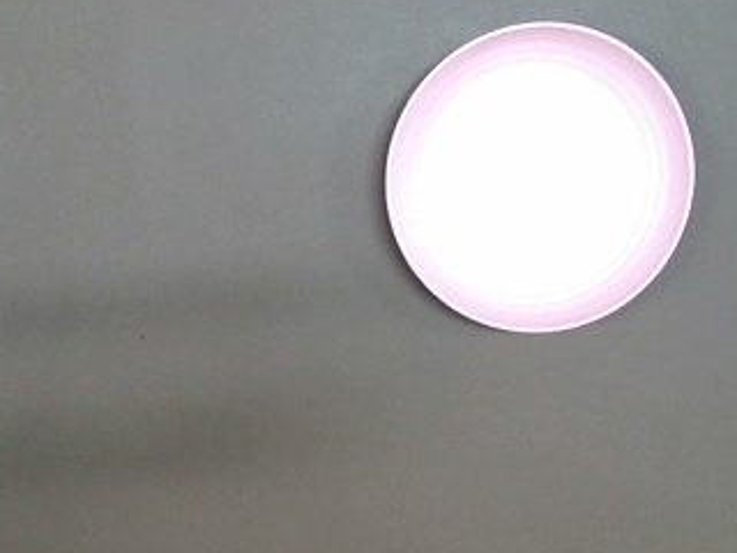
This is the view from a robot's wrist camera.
How far back from the lens is the pink plate at column 537, row 176 (millimeters)? -> From the viewpoint of this photo, the pink plate at column 537, row 176 is 592 millimeters away.
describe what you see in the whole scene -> a round, pale pink plate with a bright, washed-out center sits toward the upper right on a plain gray surface. there's nothing on the plate, and the rest of the surface is mostly bare. some soft, blurry shadows fall across the left side.
Next, the distance between the spot at column 298, row 270 and the spot at column 457, row 84. Give it in millimeters. -> The 3D distance between the spot at column 298, row 270 and the spot at column 457, row 84 comes to 160 millimeters.
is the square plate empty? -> it's empty, but it's round, not square
What distance separates the spot at column 249, row 197 from the camera (millimeters)? -> The spot at column 249, row 197 sits 596 millimeters from the camera.
How far do you reckon the spot at column 641, row 79 is from the pink plate at column 537, row 176 (millimeters)? -> The spot at column 641, row 79 and the pink plate at column 537, row 176 sit about 87 millimeters from each other.
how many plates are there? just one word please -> one
